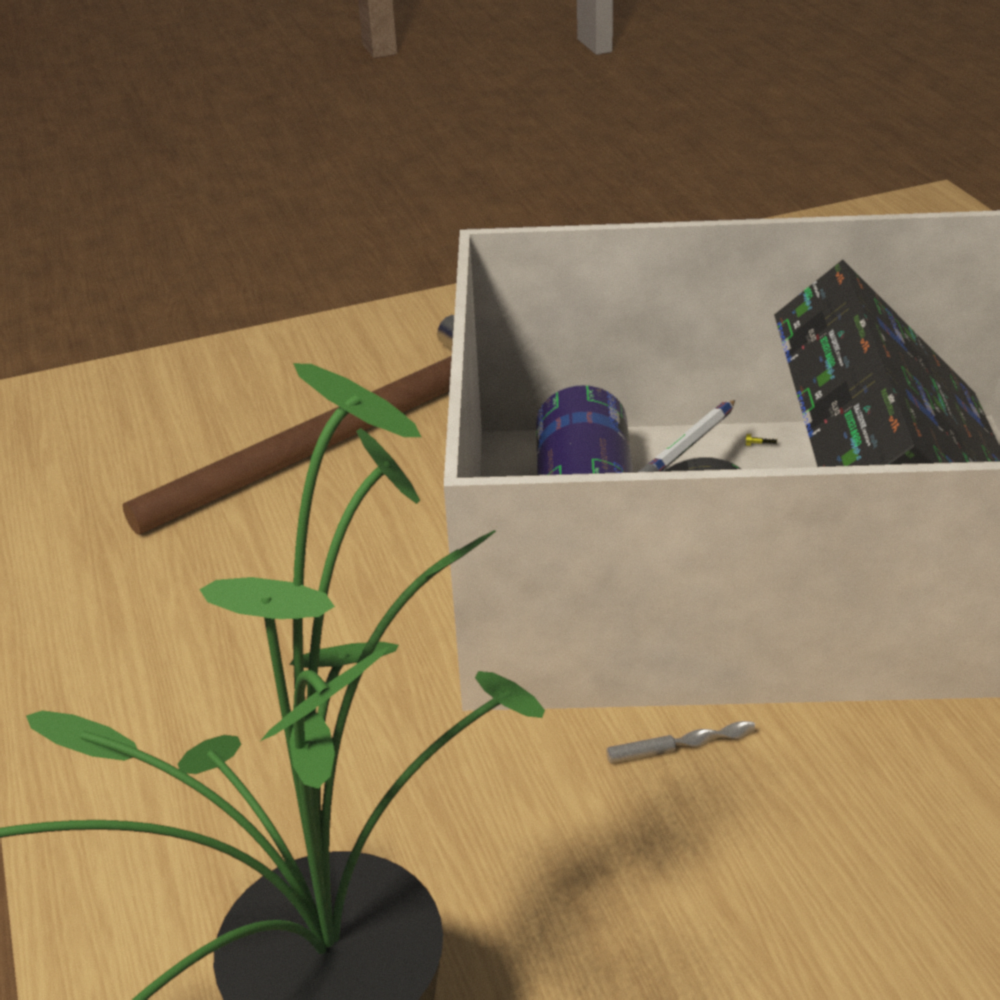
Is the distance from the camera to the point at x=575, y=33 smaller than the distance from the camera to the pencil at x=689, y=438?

No.

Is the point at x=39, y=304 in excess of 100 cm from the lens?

Yes.

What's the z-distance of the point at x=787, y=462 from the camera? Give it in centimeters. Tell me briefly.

The point at x=787, y=462 has a depth from the camera of 105.9 cm.

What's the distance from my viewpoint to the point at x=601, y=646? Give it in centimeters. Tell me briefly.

The point at x=601, y=646 lies at roughly 84.3 cm from the camera.

